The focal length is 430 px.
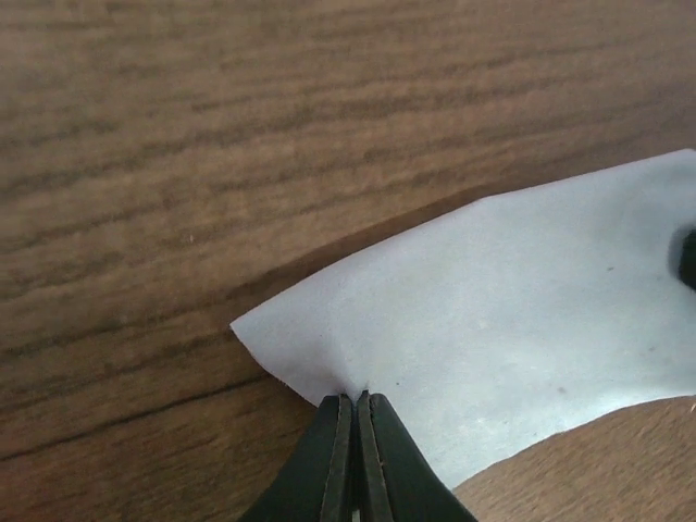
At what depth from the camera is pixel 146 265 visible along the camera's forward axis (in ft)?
0.317

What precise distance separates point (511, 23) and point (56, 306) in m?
0.150

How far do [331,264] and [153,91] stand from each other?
0.059 meters

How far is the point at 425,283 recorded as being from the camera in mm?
107

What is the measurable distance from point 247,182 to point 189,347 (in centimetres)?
4.2

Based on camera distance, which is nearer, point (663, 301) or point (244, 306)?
point (244, 306)

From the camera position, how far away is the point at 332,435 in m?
0.071

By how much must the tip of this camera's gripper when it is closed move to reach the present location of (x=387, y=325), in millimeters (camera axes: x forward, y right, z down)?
(8, 8, -20)

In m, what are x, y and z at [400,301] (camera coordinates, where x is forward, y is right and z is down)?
(0.105, 0.012, 0.009)

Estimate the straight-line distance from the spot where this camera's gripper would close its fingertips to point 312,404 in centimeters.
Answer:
1.3

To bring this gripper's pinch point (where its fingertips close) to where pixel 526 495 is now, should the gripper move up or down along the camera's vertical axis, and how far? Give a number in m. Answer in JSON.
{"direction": "down", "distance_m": 0.030}

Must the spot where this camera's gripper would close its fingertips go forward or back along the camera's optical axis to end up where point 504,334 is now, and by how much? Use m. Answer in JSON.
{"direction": "forward", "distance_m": 0.018}

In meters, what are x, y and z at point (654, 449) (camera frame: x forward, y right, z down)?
(0.132, 0.095, 0.058)

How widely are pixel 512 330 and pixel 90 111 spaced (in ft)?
0.384

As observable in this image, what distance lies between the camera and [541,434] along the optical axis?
118 millimetres

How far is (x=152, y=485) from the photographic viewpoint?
9.2cm

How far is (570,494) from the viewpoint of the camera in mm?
122

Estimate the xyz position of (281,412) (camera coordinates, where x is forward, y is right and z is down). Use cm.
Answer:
(10.2, -1.7, 3.5)

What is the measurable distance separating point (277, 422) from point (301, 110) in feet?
0.258

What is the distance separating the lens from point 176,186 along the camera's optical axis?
0.329 ft

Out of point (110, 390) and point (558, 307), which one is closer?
point (110, 390)

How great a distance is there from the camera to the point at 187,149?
0.102 m

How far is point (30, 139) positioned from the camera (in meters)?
0.093
